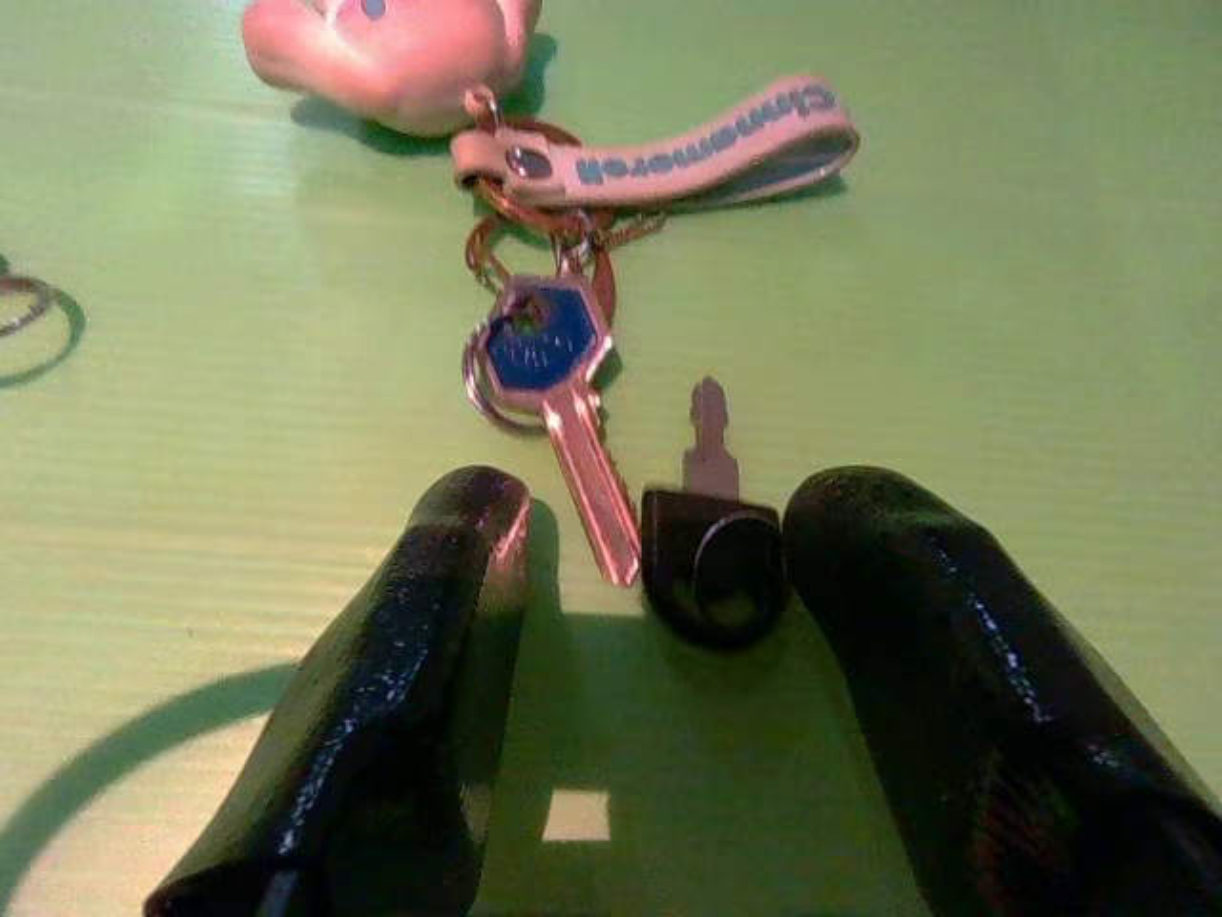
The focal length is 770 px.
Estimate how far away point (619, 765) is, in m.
0.098
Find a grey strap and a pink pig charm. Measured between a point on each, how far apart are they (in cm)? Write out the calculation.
Grey strap: at (707, 151), depth ≈ 13.7 cm
Pink pig charm: at (380, 42), depth ≈ 12.8 cm
Difference in the image plane ≈ 5.7 cm
Depth difference = 13.7 - 12.8 = 0.9 cm
Straight-line distance = √(difference in the image plane² + depth difference²) = √(5.7² + 0.9²) = 5.8 cm
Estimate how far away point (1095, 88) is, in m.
0.173
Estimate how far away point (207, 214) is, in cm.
13.5
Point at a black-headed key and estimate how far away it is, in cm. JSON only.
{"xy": [711, 558], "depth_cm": 10.4}
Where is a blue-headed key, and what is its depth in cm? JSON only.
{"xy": [547, 354], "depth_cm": 12.1}
